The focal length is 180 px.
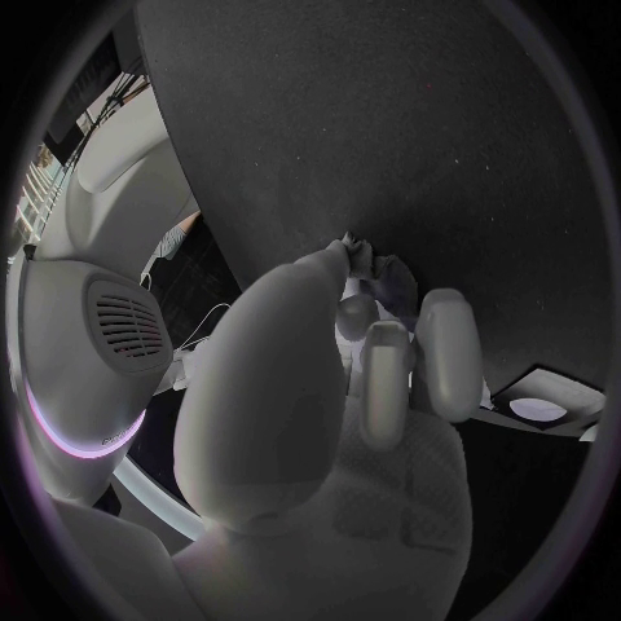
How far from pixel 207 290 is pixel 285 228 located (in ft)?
4.126

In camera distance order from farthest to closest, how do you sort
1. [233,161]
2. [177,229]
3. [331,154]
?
[177,229]
[233,161]
[331,154]

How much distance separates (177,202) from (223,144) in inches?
8.34

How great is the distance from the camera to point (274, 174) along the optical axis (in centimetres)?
9.5

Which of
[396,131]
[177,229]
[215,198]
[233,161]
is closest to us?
[396,131]

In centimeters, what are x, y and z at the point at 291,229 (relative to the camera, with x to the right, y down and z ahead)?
(-1.6, -5.2, 13.2)

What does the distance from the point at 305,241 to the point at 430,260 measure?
9.0 centimetres

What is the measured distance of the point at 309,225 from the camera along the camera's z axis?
11.6 cm

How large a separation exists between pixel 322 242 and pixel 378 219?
50 millimetres

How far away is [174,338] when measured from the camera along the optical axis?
110.1cm

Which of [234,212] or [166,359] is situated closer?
[234,212]

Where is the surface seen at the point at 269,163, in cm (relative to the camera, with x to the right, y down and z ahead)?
(-2.6, -7.2, 9.0)

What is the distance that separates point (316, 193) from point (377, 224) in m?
0.036

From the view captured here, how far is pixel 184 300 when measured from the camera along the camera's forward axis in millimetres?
1118

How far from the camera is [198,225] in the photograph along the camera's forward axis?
1.117 meters

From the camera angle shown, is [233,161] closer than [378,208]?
No

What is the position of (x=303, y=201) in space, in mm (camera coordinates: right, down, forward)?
(-5, -55, 101)

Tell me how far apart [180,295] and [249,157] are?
1.395 metres

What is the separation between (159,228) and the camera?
0.215m

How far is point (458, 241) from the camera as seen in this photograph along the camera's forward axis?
59 millimetres

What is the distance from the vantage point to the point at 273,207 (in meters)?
0.123

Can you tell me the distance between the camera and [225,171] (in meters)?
0.117

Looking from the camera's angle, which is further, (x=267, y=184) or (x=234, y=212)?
(x=234, y=212)
